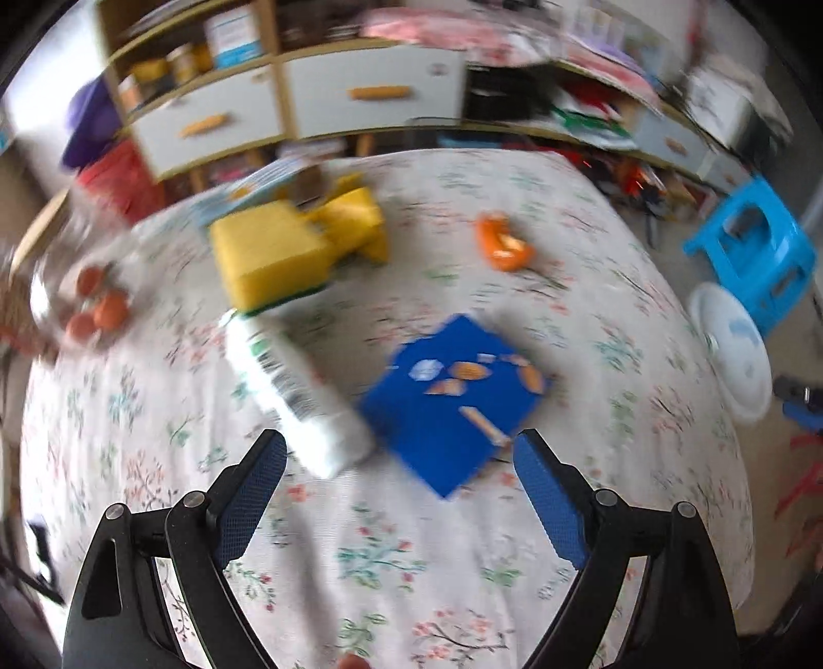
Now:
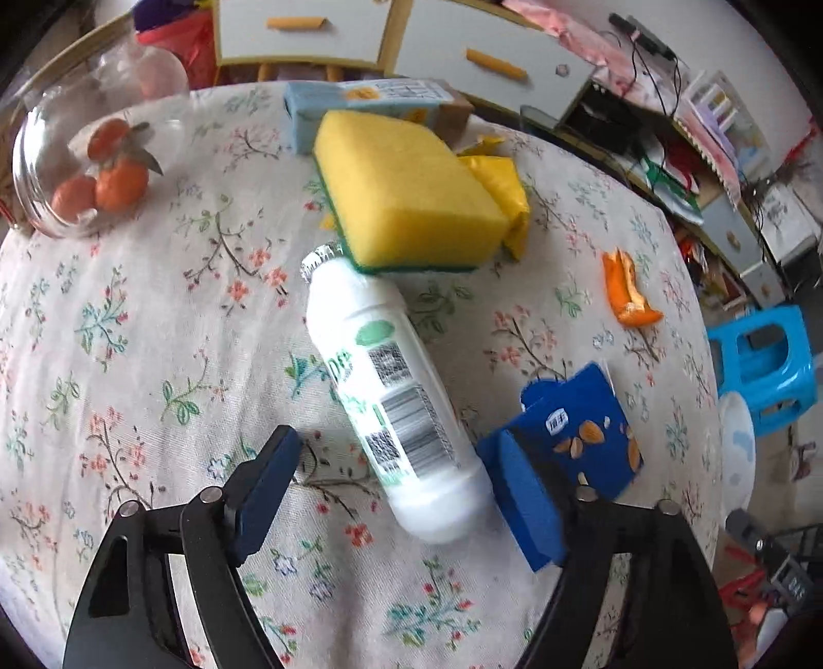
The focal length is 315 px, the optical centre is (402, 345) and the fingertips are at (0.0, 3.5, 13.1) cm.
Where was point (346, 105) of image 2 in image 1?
[228, 209]
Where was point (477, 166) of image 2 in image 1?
[333, 208]
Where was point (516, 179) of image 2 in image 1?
[369, 200]
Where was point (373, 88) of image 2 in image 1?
[246, 185]
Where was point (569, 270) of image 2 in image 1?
[440, 250]
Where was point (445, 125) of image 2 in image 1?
[311, 184]
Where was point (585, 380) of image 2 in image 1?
[453, 330]
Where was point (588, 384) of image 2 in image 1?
[454, 333]
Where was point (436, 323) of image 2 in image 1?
[326, 333]
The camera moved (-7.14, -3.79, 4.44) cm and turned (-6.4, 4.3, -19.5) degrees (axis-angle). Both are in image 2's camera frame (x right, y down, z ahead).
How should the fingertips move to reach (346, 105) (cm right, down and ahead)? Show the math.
In image 1: (228, 209)
Lens distortion: too large to triangulate
Depth by eye ≈ 13.9 cm
Right of the camera ≈ -3.2 cm
Down from the camera ≈ -13.7 cm
From the fingertips = (right, down, depth) - fingertips = (-3.2, -13.7, 13.9) - (0.0, 3.5, 13.1) = (-3.2, -17.2, 0.8) cm
Is that point where the fingertips would close? no
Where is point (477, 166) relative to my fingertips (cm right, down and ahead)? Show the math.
In image 1: (333, 208)
Lens distortion: too large to triangulate
Depth by eye ≈ 16.6 cm
Right of the camera ≈ 4.6 cm
Down from the camera ≈ -10.9 cm
From the fingertips = (right, down, depth) - fingertips = (4.6, -10.9, 16.6) - (0.0, 3.5, 13.1) = (4.6, -14.4, 3.5) cm
Is that point where the fingertips would close? no
